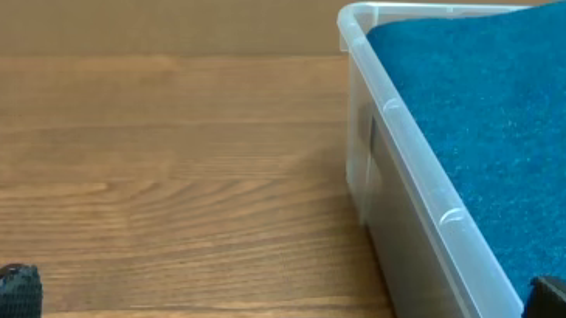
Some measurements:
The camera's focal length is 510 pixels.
From where this photo was taken, how far away is the surface at (284,306)?
Answer:
308 mm
closer to camera: the surface at (492,72) or the surface at (81,261)?
Answer:
the surface at (492,72)
In this picture, how far from the camera is the surface at (287,289)?
Answer:
319 mm
i need the depth for the surface at (107,303)
Answer:
304 mm
